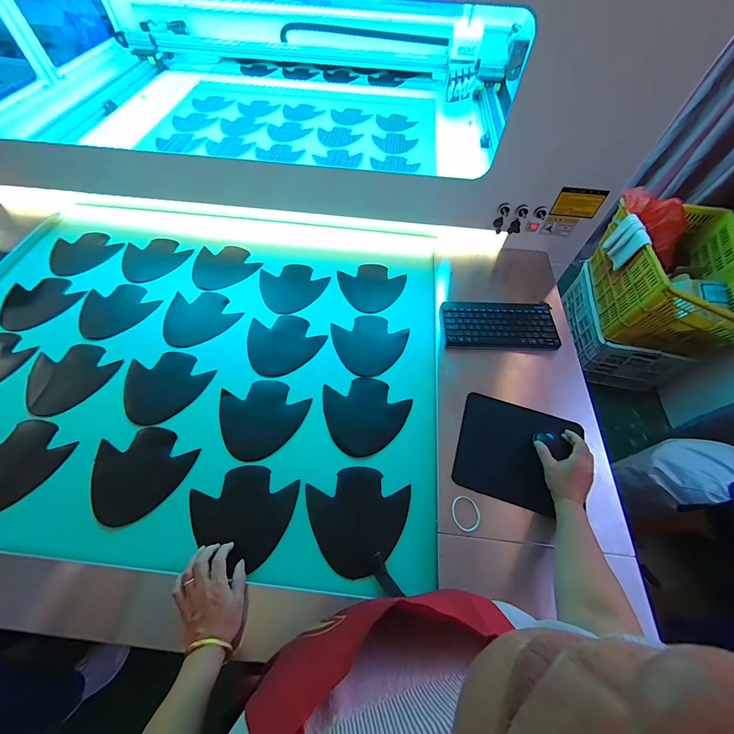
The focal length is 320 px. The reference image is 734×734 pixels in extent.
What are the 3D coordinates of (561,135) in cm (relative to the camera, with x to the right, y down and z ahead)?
(44.5, -52.8, 72.3)

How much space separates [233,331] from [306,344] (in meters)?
0.20

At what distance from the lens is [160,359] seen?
0.77 m

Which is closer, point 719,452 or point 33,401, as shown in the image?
point 33,401

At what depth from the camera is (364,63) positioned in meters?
1.84

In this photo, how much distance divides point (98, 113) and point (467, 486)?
7.024 feet

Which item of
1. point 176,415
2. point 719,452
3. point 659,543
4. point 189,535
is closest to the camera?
point 189,535

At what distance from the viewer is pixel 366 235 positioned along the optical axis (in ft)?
3.57

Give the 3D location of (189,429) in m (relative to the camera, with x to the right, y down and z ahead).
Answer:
(-0.383, 0.135, 0.682)

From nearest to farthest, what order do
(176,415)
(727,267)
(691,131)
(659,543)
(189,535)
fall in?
(189,535) → (176,415) → (659,543) → (727,267) → (691,131)

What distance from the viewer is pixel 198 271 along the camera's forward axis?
94.3 centimetres

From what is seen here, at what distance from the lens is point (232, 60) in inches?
72.71

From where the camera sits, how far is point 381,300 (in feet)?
2.98

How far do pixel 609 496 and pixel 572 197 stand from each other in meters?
0.73

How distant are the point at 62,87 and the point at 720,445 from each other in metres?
3.03

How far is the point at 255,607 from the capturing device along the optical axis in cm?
52.8

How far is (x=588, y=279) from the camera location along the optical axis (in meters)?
1.67

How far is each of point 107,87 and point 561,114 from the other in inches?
80.13

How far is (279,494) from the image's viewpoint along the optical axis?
0.62 m

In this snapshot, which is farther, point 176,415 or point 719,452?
point 719,452

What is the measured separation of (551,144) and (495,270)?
1.160ft

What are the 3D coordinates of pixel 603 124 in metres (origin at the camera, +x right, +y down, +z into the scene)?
(0.491, -0.505, 0.658)
